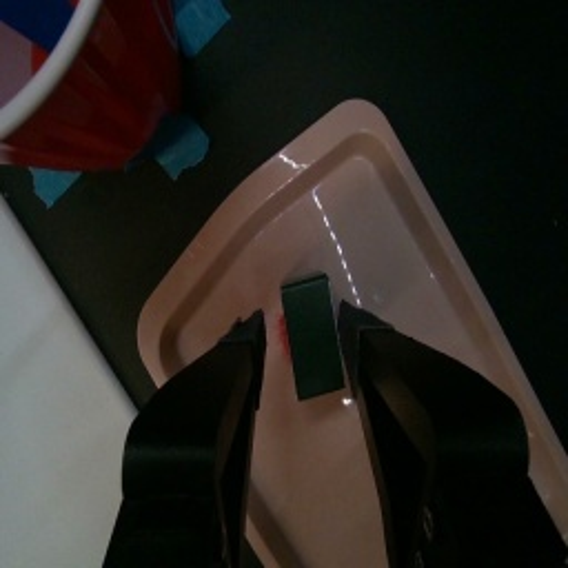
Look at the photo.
For this image, determine the depth of the pink plate at x=389, y=211. Answer: 6.7 in
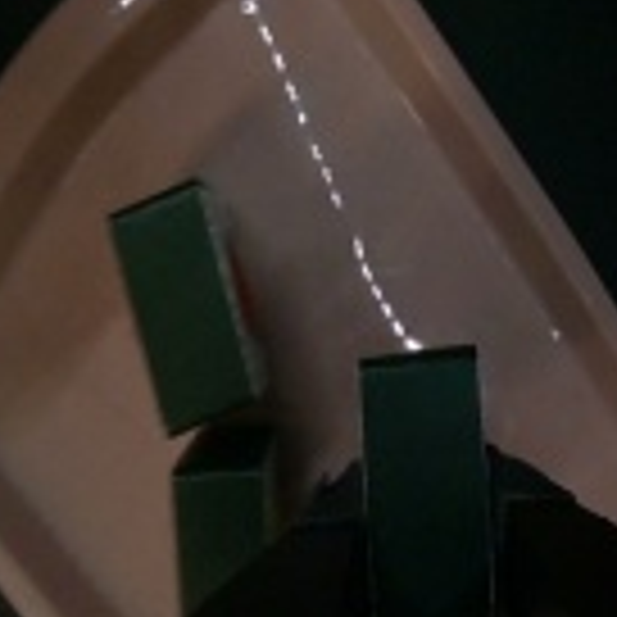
For this image, determine the depth of the pink tray at x=492, y=238. Answer: 7.1 in
